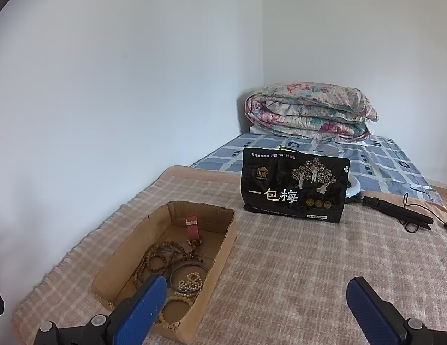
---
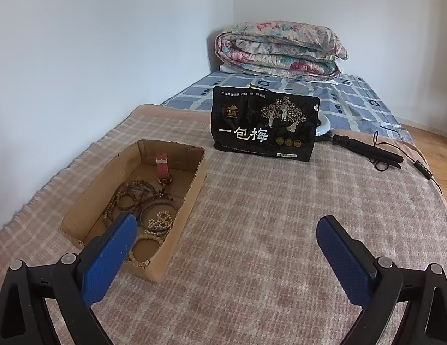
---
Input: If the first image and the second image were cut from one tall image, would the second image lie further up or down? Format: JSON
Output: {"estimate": "down"}
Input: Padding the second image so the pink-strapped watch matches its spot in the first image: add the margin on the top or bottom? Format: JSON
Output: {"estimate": "top"}
